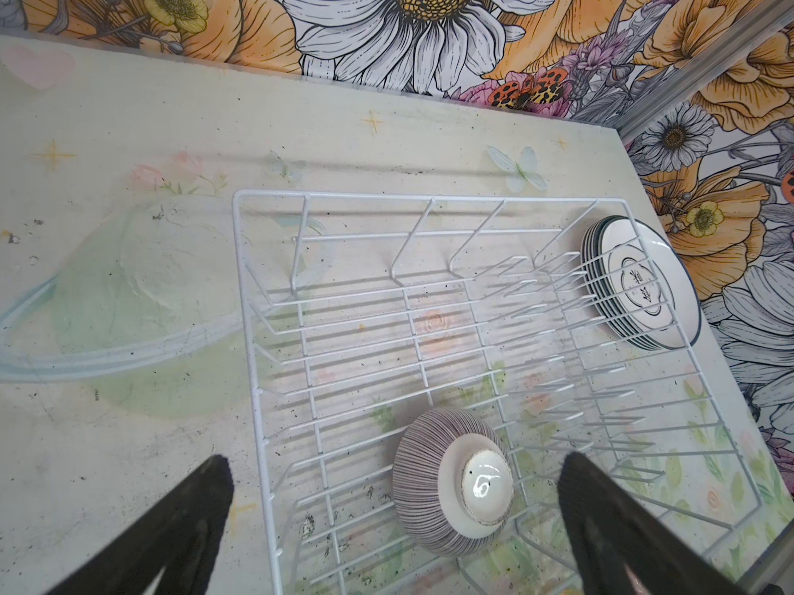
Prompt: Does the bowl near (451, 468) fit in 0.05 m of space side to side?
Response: no

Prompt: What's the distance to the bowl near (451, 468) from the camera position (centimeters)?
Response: 26.4 cm.

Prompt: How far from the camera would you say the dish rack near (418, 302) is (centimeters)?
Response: Looks like 38.9 cm.

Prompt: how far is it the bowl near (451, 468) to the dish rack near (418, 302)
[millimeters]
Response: It comes to 172 mm.

